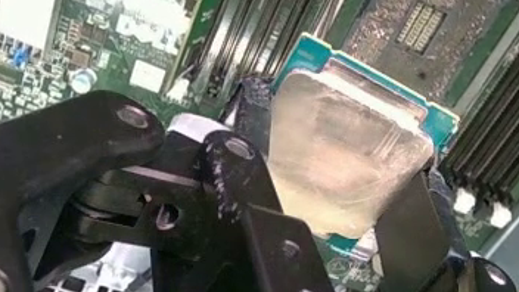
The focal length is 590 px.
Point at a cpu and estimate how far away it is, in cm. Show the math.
Position in the image: (344, 145)
Edge pixels: (270, 110), (401, 185)
Size in the image = sqrt((401 - 270)**2 + (185 - 110)**2) = 151 px
Physical size ~ 3.9 cm
Distance = focal length * physical size / size in the image = 590 * 3.9 / 151 = 15.2 cm
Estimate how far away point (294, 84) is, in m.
0.135
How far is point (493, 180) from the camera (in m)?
0.276
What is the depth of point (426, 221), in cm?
13.8
